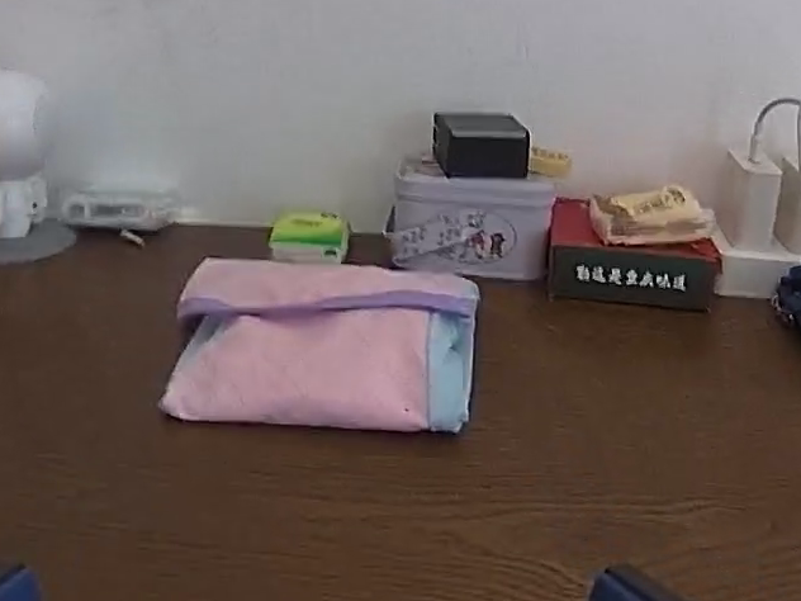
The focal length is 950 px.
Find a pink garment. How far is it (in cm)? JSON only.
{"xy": [366, 348], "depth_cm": 45.8}
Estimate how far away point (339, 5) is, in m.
0.634
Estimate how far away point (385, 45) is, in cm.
64.0
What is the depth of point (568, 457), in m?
0.421
